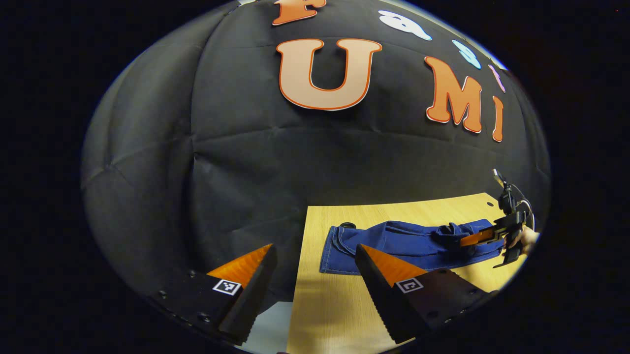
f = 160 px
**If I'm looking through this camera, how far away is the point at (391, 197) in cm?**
61.8 centimeters

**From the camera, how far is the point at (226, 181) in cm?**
50.4 centimeters

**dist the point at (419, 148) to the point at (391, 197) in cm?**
26.6 centimeters

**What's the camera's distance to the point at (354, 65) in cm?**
34.0 centimeters

